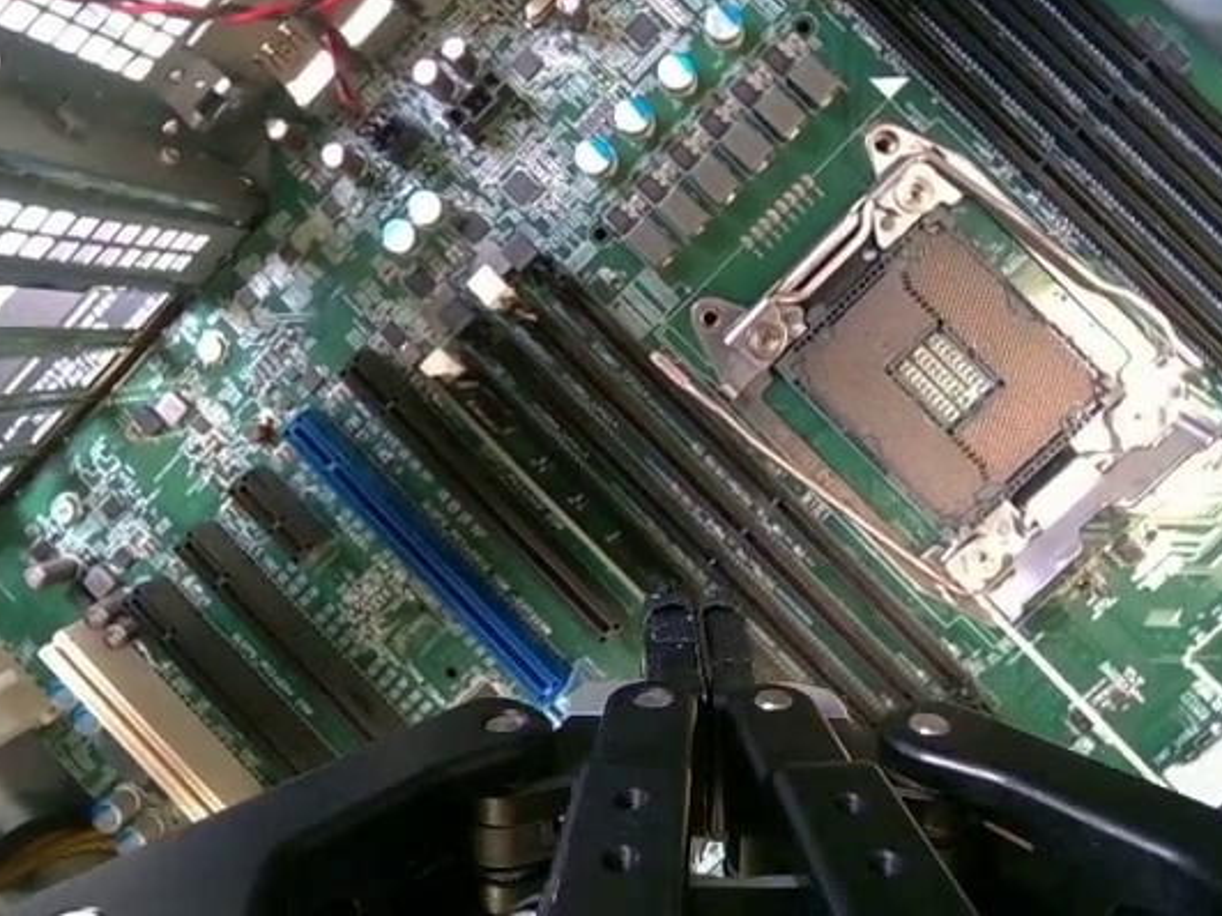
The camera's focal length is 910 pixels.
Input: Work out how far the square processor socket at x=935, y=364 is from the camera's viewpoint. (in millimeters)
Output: Approximately 205 millimeters
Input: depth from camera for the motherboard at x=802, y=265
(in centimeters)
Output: Approximately 20.4 centimeters
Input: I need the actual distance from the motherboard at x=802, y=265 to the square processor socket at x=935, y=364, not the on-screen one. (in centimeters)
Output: Approximately 3.8 centimeters
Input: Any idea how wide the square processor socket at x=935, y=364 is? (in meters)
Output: Approximately 0.058 meters
